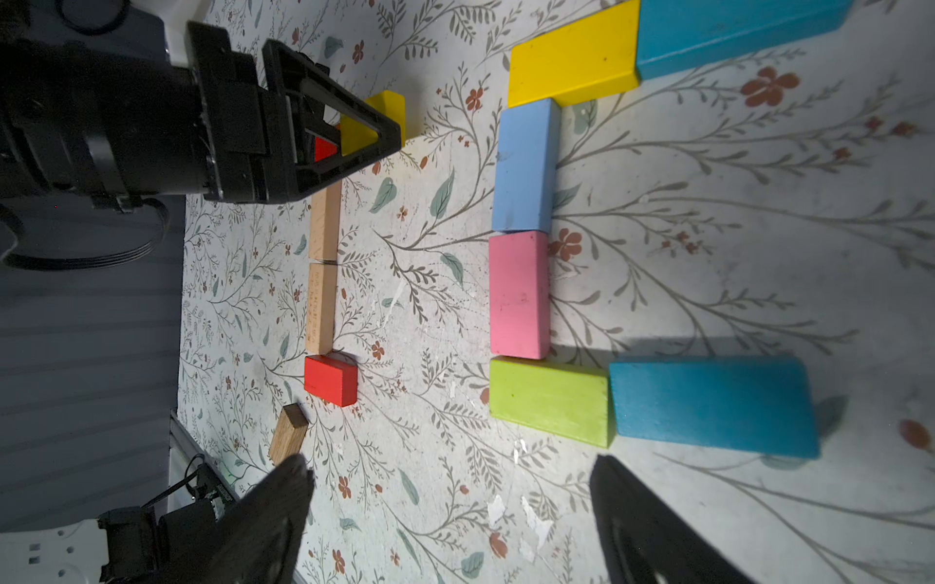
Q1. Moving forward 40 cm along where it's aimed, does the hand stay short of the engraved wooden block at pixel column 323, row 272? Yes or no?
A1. no

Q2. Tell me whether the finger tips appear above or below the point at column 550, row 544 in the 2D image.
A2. above

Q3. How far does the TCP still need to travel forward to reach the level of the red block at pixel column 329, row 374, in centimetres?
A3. 15 cm

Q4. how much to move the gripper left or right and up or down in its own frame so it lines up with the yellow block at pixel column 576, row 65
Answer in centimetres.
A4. right: 6 cm; up: 11 cm

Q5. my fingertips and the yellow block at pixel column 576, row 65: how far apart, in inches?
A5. 7 in

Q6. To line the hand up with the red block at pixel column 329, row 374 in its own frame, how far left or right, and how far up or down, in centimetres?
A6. left: 11 cm; down: 10 cm

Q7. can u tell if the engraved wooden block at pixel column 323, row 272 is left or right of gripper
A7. left

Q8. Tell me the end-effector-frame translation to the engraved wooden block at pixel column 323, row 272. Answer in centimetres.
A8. left: 12 cm; down: 3 cm; forward: 20 cm

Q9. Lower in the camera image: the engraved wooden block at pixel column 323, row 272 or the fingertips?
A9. the fingertips

